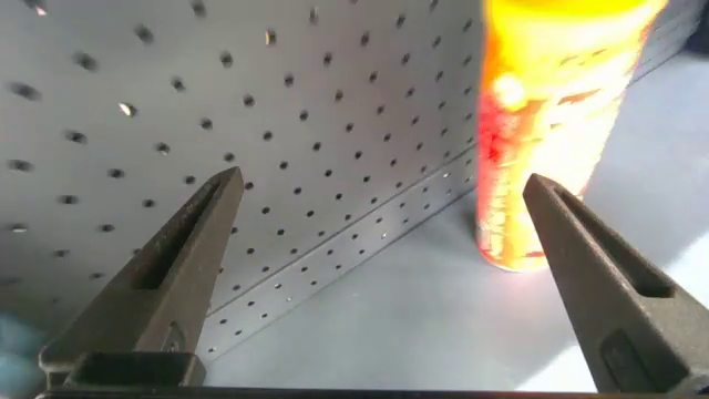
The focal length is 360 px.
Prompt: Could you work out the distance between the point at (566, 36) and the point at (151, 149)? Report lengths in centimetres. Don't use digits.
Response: Nineteen centimetres

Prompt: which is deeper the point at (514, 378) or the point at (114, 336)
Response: The point at (514, 378)

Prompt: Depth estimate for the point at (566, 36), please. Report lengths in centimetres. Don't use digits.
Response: Fourteen centimetres

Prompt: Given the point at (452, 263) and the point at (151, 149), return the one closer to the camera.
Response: The point at (151, 149)

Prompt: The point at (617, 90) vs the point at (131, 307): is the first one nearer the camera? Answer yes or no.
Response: No

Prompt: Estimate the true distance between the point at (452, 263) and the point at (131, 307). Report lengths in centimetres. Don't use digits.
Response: Twenty-eight centimetres

